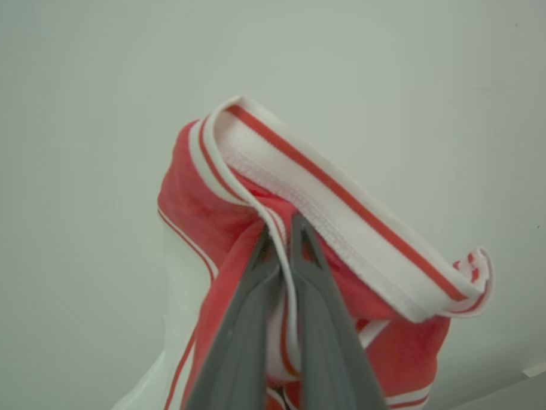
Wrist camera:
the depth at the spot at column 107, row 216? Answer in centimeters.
43.7cm.

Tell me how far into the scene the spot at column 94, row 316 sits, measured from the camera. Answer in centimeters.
44.8cm.

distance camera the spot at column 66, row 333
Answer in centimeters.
44.2cm.

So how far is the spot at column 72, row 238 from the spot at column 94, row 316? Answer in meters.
0.129m.

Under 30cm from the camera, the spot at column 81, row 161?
No.

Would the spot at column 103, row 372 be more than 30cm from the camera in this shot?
Yes.

